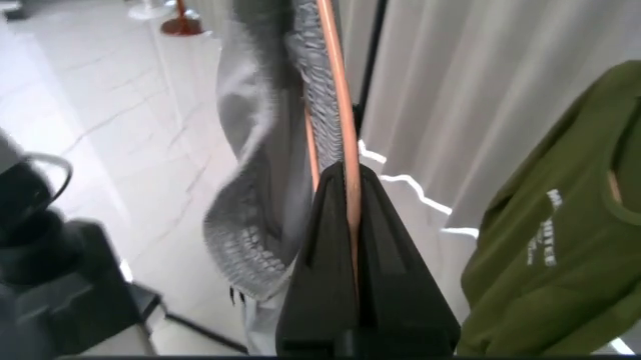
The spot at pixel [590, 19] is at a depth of 835 millimetres.
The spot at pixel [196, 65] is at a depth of 2417 millimetres.
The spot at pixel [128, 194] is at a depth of 1481 millimetres.
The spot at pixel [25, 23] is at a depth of 2659 millimetres.
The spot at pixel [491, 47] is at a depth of 1063 millimetres.
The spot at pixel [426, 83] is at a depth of 1318 millimetres.
